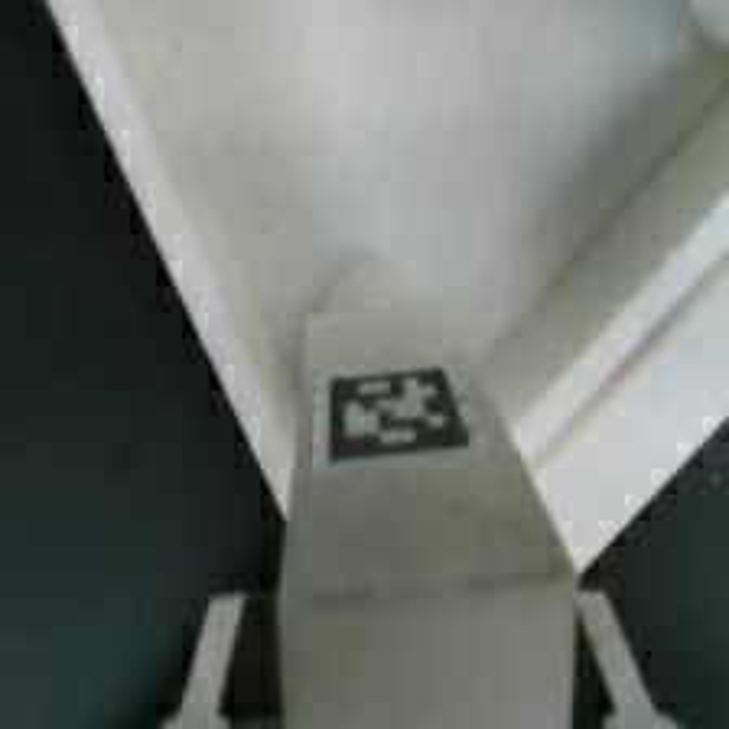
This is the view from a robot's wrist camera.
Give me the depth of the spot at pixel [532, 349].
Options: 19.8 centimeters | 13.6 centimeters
13.6 centimeters
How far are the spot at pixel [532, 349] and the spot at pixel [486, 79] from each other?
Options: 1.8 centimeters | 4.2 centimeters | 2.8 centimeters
4.2 centimeters
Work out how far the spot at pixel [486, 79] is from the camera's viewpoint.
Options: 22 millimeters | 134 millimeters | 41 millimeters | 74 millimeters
134 millimeters
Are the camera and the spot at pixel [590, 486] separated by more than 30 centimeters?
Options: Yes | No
No
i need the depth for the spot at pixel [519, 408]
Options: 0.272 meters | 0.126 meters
0.126 meters
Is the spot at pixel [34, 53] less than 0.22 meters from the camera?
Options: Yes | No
Yes
